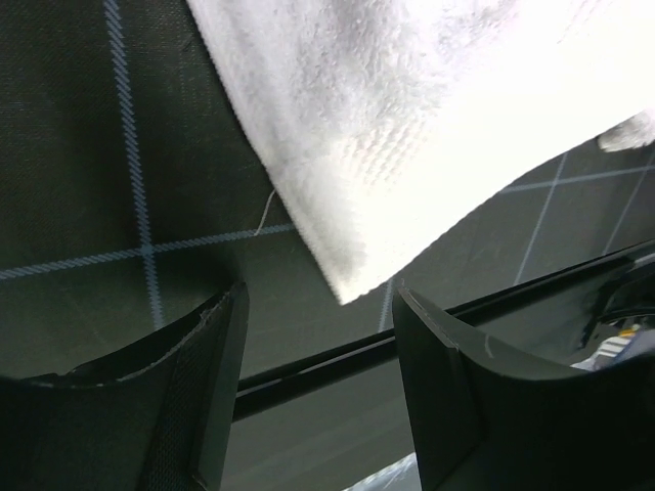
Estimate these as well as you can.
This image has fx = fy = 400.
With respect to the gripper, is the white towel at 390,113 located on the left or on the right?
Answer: Hmm, right.
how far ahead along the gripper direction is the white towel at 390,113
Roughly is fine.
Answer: About 0.04 metres.
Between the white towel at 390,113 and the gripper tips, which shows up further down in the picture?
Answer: The gripper tips are further down in the picture.
